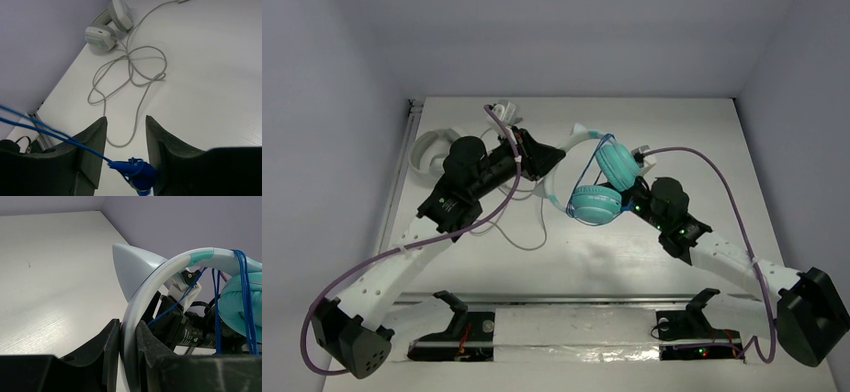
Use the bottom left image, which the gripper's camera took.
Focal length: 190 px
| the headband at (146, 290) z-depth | 137 millimetres |
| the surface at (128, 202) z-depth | 808 millimetres |
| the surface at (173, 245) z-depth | 764 millimetres |
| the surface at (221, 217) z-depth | 632 millimetres |
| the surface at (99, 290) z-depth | 619 millimetres |
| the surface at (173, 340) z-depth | 284 millimetres |
